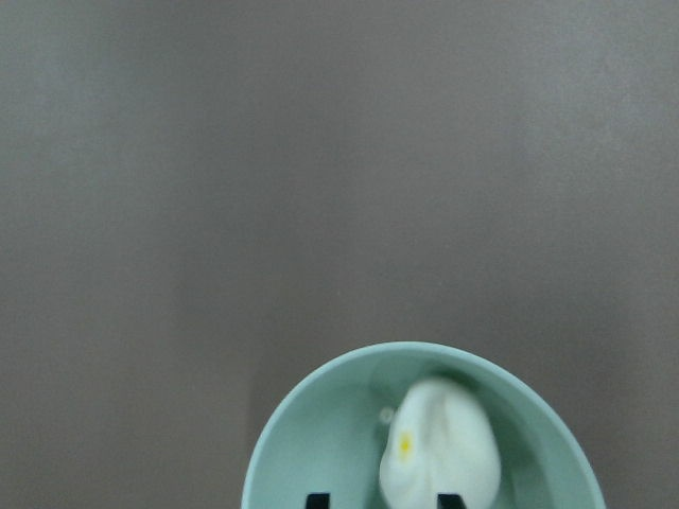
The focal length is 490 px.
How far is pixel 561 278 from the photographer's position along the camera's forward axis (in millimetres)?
241

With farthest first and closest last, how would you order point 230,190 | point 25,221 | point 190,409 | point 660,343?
point 25,221, point 230,190, point 190,409, point 660,343

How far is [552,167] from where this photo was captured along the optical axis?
254 mm

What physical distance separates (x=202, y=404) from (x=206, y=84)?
20.0cm

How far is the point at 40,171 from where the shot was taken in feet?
1.103

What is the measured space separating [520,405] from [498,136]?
14.4 cm

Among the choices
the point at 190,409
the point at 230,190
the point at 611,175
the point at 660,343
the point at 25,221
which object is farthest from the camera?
the point at 25,221

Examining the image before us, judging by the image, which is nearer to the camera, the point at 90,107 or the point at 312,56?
the point at 312,56

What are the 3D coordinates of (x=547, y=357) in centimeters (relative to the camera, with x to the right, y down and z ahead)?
(9.9, 5.0, 23.4)

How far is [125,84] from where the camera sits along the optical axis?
1.103ft

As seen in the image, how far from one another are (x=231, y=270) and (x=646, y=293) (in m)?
0.214

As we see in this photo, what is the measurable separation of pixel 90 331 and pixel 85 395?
3.7cm

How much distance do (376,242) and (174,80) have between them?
7.09 inches

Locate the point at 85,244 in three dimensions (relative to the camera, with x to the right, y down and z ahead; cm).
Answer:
(-16.3, -0.5, 31.2)

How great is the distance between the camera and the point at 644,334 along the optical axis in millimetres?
227

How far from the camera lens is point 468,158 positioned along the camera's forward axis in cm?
26.6

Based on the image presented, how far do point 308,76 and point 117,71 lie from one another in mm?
142

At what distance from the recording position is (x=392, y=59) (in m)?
0.292

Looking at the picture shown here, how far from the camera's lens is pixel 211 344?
27.5 centimetres

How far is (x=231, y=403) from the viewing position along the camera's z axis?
10.42 inches

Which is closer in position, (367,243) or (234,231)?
(367,243)

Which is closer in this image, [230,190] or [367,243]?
[367,243]

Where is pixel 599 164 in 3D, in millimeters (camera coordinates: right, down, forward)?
(132, -45, 249)
